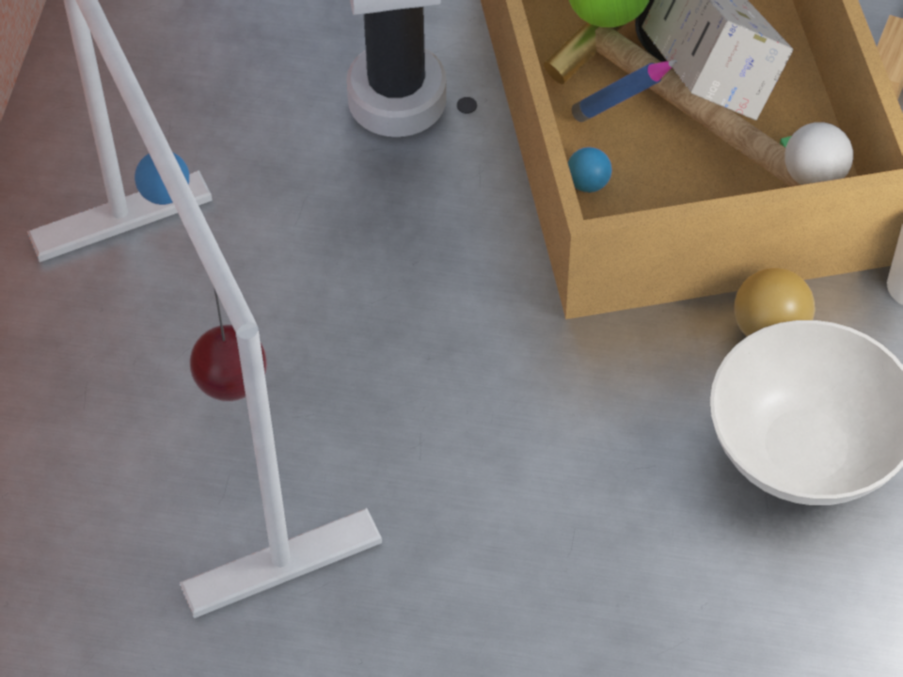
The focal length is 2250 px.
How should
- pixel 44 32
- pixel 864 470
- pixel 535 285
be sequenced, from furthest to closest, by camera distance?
pixel 44 32
pixel 535 285
pixel 864 470

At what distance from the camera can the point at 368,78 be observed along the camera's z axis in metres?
2.009

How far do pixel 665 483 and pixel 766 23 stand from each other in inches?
16.27

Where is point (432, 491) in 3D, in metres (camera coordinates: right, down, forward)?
(-0.016, 0.124, 1.821)

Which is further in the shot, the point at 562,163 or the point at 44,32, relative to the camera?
the point at 44,32

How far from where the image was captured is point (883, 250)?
1.920 meters

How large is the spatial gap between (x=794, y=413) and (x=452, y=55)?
0.482 m

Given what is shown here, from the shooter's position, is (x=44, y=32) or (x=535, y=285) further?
(x=44, y=32)

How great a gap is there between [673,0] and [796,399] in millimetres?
386

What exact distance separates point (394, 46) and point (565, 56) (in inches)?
6.89

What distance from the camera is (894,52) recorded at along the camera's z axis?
2.016 metres

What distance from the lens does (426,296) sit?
1.927m

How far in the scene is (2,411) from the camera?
1866mm

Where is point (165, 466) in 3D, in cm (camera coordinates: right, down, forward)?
(-23.4, 10.5, 183.5)

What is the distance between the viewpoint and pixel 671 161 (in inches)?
78.85

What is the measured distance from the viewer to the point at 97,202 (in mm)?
1985

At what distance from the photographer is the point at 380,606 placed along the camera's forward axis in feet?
5.786
